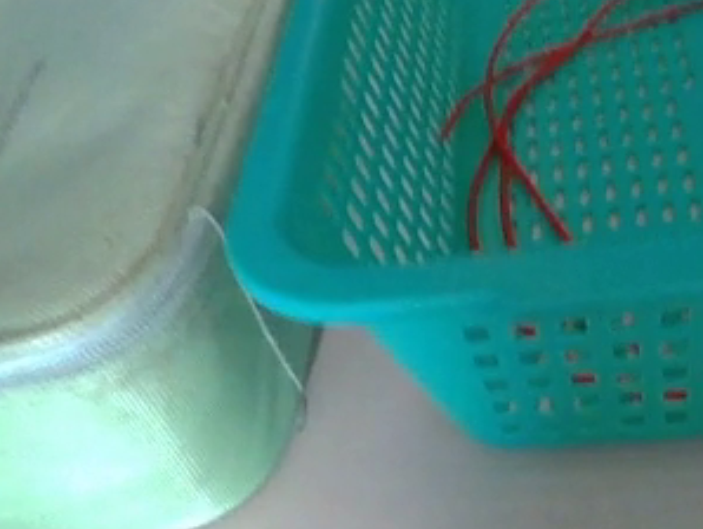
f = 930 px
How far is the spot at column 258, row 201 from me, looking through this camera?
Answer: About 21.5 centimetres from the camera.
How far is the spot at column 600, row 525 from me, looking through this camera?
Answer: About 25.0 centimetres from the camera.
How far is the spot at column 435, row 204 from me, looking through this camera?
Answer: About 31.9 centimetres from the camera.
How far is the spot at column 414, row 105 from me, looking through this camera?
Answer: About 32.9 centimetres from the camera.
